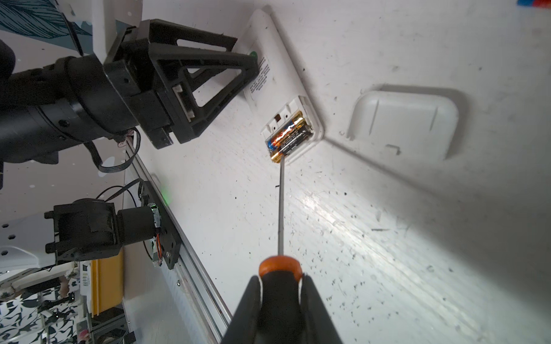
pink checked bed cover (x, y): pink checked bed cover not visible
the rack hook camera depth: not found
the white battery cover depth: 116 mm
